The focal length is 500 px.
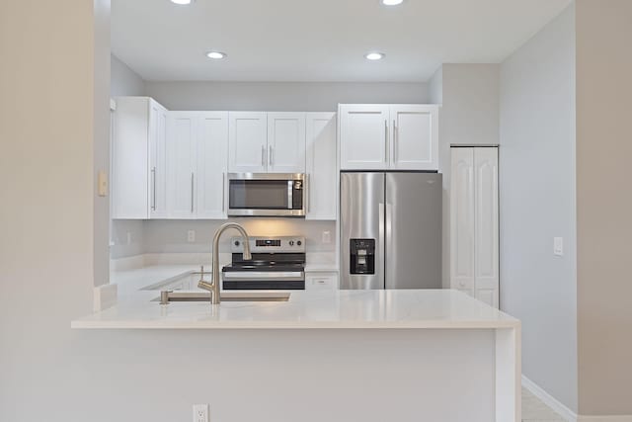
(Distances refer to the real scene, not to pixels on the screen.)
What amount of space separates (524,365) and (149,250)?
343cm

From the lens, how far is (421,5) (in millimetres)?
3082

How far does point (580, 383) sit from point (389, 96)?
117 inches

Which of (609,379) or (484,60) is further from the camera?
(484,60)

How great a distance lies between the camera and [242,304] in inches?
82.5

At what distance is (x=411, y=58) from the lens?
13.5 feet

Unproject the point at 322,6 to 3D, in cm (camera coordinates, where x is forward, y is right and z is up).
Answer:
(309, 4, 127)

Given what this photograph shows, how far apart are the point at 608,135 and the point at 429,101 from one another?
77.7 inches

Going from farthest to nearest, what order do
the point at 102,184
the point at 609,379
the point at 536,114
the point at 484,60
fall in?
the point at 484,60
the point at 536,114
the point at 609,379
the point at 102,184

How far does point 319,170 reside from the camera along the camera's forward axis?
450 centimetres

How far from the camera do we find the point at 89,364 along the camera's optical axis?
2092mm

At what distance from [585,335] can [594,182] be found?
93 centimetres

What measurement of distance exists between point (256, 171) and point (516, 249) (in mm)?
2293

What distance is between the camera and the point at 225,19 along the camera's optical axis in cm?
329

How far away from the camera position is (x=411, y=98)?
4863 mm

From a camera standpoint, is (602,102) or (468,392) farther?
(602,102)

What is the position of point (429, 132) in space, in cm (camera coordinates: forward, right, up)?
(436, 99, 68)

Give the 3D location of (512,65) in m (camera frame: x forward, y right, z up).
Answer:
(4.07, 1.60, 1.18)

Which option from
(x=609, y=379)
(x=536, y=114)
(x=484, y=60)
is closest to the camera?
(x=609, y=379)

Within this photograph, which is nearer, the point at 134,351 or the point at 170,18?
the point at 134,351

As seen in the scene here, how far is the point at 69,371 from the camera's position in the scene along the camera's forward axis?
6.81 ft

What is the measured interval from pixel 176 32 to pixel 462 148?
8.30 feet

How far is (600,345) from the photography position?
9.88 ft
